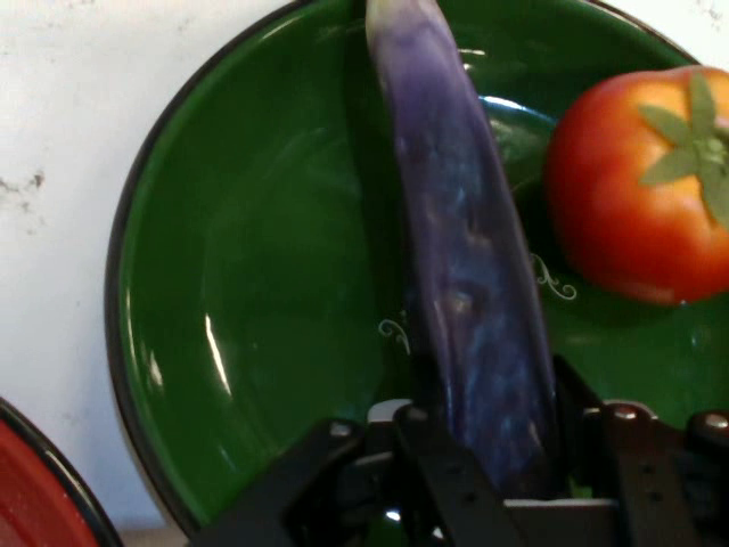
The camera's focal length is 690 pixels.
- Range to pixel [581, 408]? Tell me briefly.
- The distance between the lens and pixel [581, 408] is 0.147 m.
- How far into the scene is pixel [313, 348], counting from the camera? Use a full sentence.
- From the look of it, pixel [313, 348] is 0.226 m from the camera.
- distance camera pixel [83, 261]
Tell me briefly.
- Pixel [83, 261] lies at roughly 0.231 m from the camera.
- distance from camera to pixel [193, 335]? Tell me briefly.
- Looking through the camera, pixel [193, 335] is about 0.214 m away.
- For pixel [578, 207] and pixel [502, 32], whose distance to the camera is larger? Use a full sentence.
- Comparing how far pixel [578, 207] and pixel [502, 32] are from the camera, the farther is pixel [502, 32].
